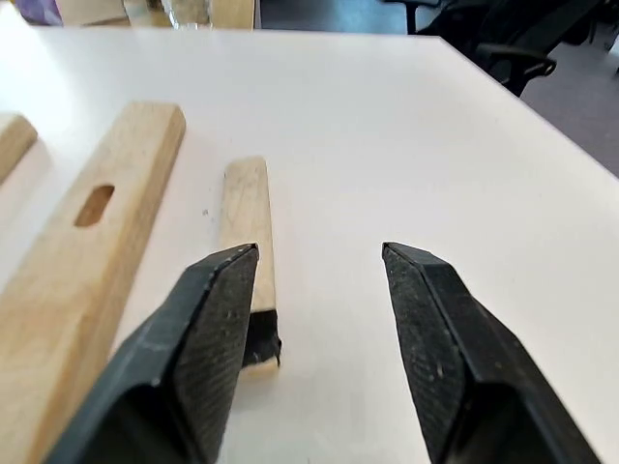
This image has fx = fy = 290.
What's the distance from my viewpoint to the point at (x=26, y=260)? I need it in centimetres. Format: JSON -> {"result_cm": 12.4}
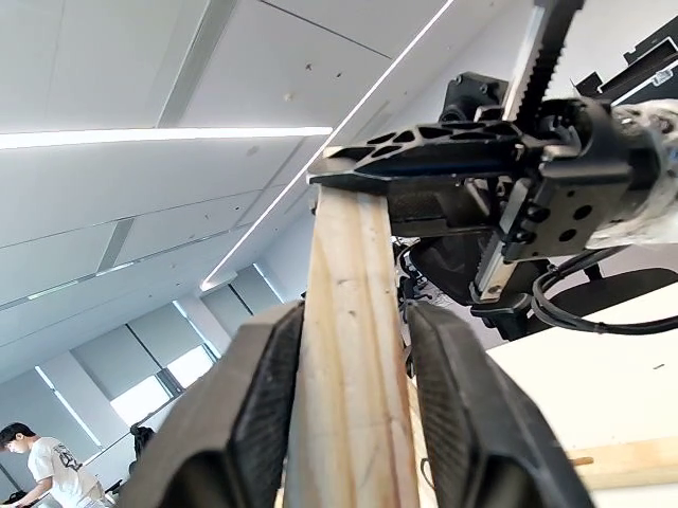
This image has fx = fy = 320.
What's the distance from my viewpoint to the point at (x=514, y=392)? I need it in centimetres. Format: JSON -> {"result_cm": 6.2}
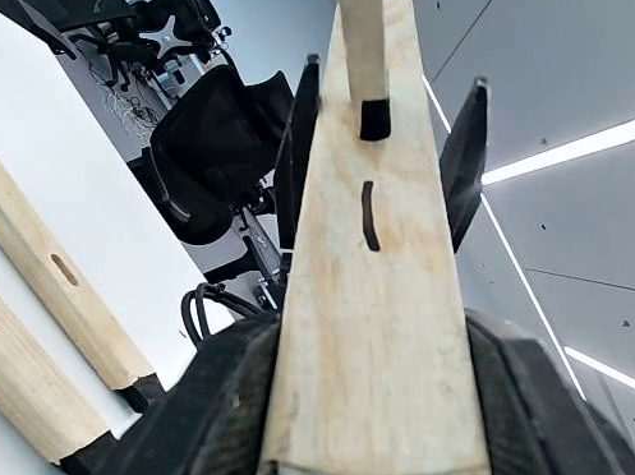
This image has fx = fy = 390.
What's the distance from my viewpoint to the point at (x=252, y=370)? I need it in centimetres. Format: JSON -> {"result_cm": 7.0}
